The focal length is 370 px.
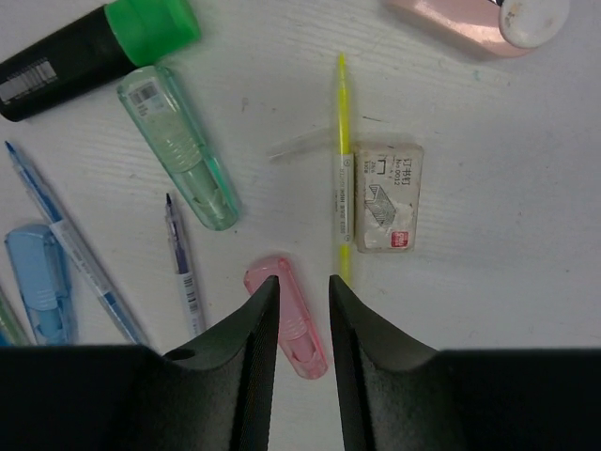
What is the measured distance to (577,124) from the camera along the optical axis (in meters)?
0.181

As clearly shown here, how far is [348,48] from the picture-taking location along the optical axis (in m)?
0.171

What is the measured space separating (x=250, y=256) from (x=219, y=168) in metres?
0.053

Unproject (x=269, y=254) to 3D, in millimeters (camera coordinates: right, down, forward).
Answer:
(-22, 13, 211)

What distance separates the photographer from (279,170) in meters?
0.193

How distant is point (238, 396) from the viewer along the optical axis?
63 millimetres

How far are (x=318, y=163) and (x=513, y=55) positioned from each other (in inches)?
3.79

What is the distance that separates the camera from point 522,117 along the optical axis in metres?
0.181

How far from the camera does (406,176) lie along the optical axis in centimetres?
17.7

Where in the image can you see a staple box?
[384, 197]

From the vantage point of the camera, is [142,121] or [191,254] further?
[191,254]

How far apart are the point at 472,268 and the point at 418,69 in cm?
11.3

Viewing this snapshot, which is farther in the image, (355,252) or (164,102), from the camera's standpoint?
(355,252)

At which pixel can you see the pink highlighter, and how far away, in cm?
[299,333], 21.7 cm

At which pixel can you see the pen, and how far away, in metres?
(183, 264), 0.209 metres

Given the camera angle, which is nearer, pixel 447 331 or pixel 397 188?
pixel 397 188

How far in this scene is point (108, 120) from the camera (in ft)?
0.606

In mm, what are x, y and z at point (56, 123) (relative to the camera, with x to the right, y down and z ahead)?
(-128, -55, 186)

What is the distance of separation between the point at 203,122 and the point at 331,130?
0.064 metres

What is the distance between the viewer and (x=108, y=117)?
18.4 centimetres
